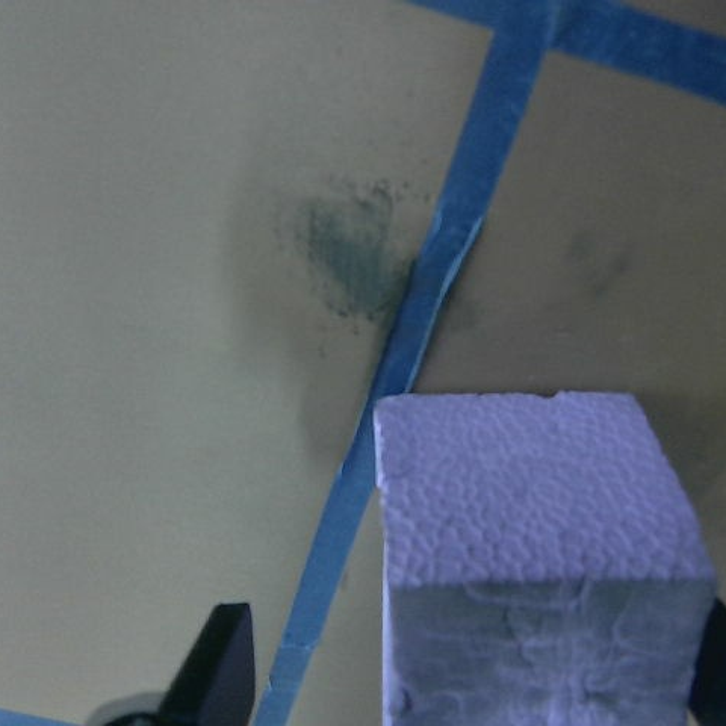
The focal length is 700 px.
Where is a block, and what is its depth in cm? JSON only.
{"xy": [548, 583], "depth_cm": 11.0}
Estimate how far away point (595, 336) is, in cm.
15.4
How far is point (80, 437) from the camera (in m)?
0.167
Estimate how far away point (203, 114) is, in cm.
13.2
